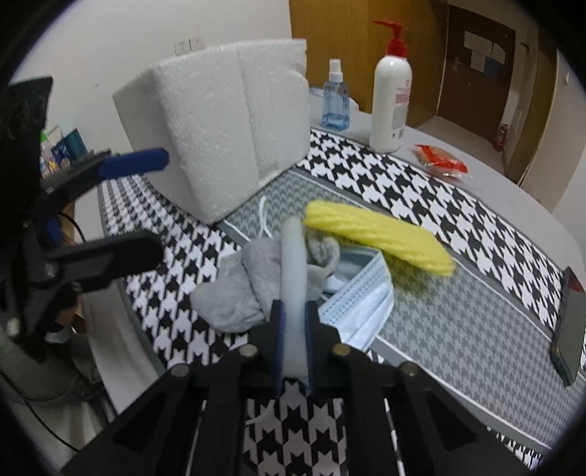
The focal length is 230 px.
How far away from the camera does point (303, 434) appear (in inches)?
4.08

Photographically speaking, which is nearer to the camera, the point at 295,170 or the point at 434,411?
the point at 434,411

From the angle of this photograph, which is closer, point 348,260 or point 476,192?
point 348,260

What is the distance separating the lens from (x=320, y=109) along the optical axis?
1.383 feet

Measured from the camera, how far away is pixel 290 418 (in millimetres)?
111

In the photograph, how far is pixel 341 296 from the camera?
0.421 feet

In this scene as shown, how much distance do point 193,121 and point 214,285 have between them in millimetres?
123

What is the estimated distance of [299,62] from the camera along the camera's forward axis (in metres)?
0.180

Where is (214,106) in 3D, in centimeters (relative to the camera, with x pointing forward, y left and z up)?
(14.2, 6.2, 11.2)

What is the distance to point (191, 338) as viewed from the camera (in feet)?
0.483

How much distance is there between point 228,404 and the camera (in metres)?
0.053

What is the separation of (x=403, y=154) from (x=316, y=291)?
0.268 m

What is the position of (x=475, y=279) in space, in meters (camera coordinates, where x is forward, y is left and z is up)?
(0.156, -0.168, -0.028)

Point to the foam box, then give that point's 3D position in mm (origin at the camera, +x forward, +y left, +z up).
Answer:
(227,121), at (161, 55, 107)

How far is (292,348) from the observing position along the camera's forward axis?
112 mm

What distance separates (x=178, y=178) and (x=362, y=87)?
1.395 meters

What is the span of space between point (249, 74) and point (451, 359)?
0.279m

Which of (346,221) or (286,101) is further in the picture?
(286,101)
